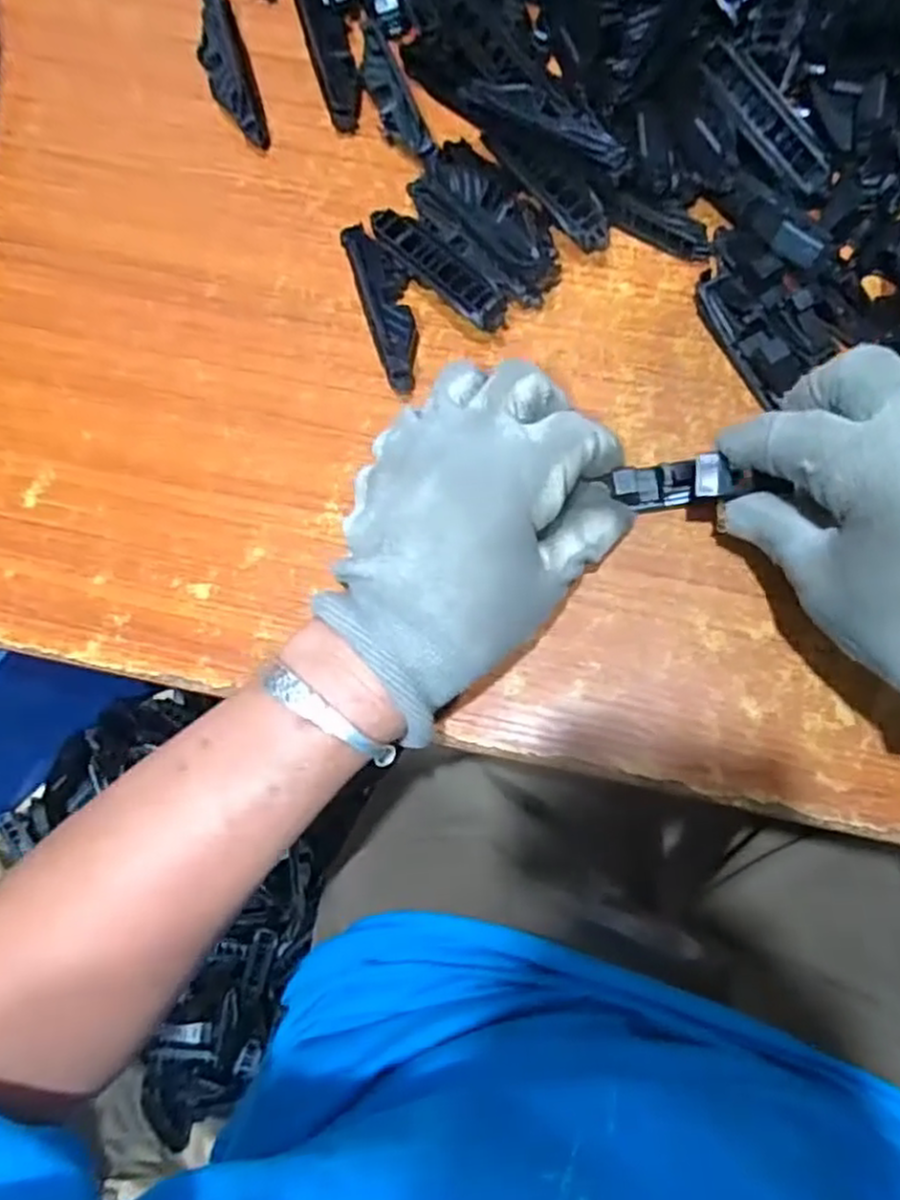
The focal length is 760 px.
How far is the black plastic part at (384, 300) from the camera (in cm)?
34.4
